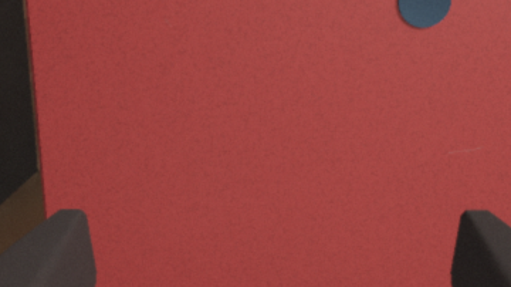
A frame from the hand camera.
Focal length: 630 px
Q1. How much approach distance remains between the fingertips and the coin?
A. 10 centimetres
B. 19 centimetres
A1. B

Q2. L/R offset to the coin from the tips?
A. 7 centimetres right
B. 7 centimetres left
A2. A

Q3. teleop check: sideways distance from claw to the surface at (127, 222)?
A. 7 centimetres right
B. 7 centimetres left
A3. B

